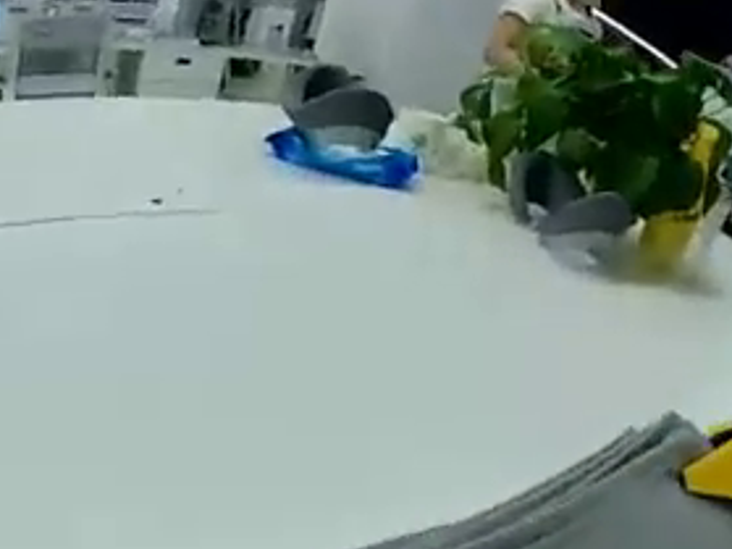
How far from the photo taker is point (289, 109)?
0.63 m

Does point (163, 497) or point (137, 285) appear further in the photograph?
point (137, 285)

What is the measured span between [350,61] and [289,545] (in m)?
3.54

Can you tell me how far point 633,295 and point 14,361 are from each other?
0.54 m

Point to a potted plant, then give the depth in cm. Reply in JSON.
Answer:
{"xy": [607, 135], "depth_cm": 60.0}

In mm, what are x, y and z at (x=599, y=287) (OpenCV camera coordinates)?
(229, 6, 515)

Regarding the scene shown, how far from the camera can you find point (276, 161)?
635 mm

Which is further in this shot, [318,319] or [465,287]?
[465,287]

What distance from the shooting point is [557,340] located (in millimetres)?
370

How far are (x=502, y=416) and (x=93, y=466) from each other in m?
0.19

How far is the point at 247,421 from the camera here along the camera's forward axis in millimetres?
219

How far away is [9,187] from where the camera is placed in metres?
0.41

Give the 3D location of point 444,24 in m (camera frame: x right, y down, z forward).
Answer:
(0.446, -1.525, 3.098)

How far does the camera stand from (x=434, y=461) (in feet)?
0.73

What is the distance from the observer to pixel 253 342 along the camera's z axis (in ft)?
0.90

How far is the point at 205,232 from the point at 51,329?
164 mm

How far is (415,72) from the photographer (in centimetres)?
314.3

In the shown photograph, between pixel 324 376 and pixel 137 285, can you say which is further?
pixel 137 285
